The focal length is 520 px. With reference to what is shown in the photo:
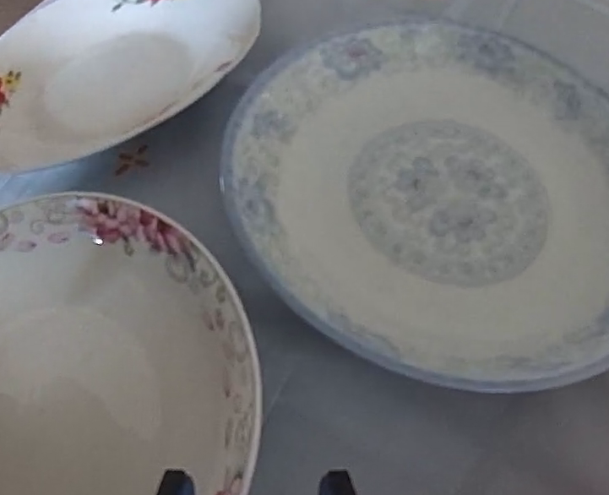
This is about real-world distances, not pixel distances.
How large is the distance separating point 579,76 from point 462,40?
57 millimetres

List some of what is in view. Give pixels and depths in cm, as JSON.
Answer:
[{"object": "red-flowered plate", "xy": [106, 71], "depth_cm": 27.5}, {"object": "pink-flowered plate", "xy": [65, 405], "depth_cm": 16.7}, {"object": "blue-patterned plate", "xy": [449, 201], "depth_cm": 20.2}]

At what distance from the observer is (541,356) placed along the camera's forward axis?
0.15 meters

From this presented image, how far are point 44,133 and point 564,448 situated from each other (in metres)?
0.28

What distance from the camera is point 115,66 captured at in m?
0.28

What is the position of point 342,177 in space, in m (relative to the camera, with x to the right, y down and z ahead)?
(0.016, -0.029, 0.210)

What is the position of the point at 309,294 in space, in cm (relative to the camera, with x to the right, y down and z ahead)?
(0.2, 1.5, 16.3)

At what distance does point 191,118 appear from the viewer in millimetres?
245

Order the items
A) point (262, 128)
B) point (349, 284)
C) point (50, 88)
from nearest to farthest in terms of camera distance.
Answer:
point (349, 284) < point (262, 128) < point (50, 88)

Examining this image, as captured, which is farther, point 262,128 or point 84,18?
point 84,18

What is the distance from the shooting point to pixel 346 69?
0.751 ft

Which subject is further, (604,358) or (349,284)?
(349,284)

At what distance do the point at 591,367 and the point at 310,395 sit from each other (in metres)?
0.09

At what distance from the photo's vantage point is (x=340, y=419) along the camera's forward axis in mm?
162

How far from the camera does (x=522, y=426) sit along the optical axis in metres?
0.16

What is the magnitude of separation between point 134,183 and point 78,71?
0.369 feet

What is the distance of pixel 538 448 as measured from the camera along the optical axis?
152 millimetres

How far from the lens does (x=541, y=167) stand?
8.19 inches
